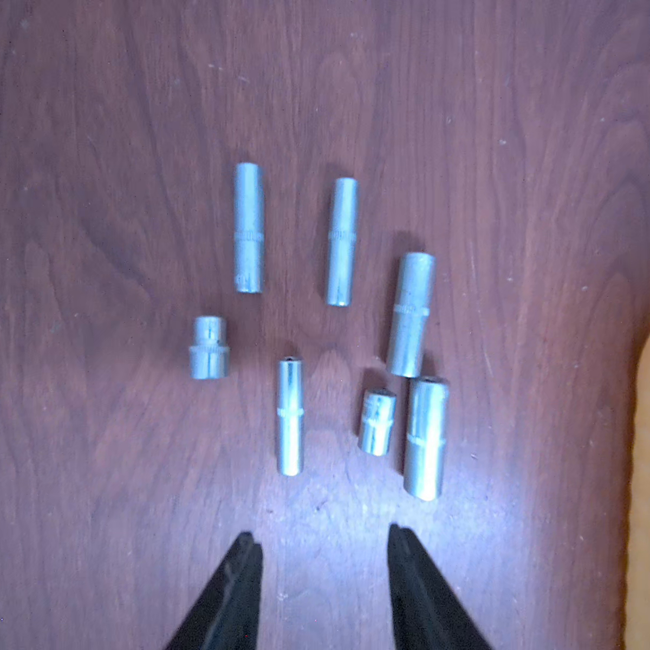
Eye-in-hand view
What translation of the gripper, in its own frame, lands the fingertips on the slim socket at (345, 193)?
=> The move is 0.6 cm right, 6.7 cm up and 9.2 cm forward.
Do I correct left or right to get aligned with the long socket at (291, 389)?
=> Pretty sure it's left.
